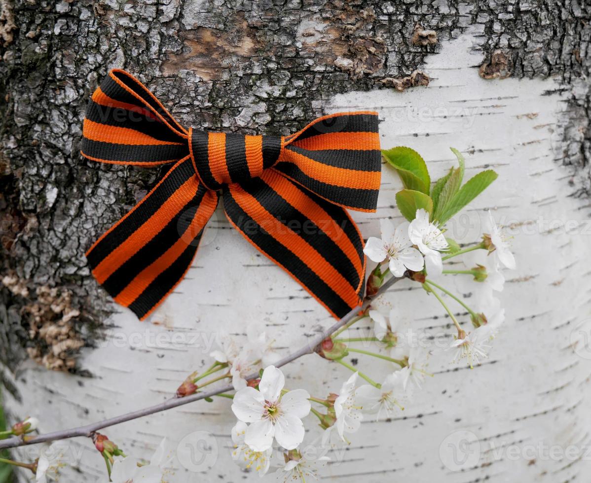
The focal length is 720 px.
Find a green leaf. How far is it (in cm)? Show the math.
Pixel: (467, 193)
Endpoints: (438, 220), (493, 170)
Apparent size = √((493 − 438)² + (220 − 170)²) = 74 px
Actual size ≈ 2.5 cm
Distance = focal length × actual size ÷ apparent size = 720 × 2.5 ÷ 74 = 24.3 cm
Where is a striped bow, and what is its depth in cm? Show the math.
Pixel: (249, 188)
Endpoints: (81, 152), (375, 209)
Apparent size = √((375 − 81)² + (209 − 152)²) = 299 px
Actual size ≈ 9.8 cm
Distance = focal length × actual size ÷ apparent size = 720 × 9.8 ÷ 299 = 23.6 cm
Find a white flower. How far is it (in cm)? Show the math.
Pixel: (272, 412)
Endpoints: (263, 372), (286, 449)
Apparent size = √((286 − 263)² + (449 − 372)²) = 80 px
Actual size ≈ 2.5 cm
Distance = focal length × actual size ÷ apparent size = 720 × 2.5 ÷ 80 = 22.5 cm
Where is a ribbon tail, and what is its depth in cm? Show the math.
Pixel: (154, 241)
Endpoints: (115, 300), (196, 177)
Apparent size = √((196 − 115)² + (300 − 177)²) = 147 px
Actual size ≈ 5.0 cm
Distance = focal length × actual size ÷ apparent size = 720 × 5.0 ÷ 147 = 24.5 cm
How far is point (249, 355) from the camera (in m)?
0.242
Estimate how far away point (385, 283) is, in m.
0.249
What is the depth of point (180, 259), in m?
0.244
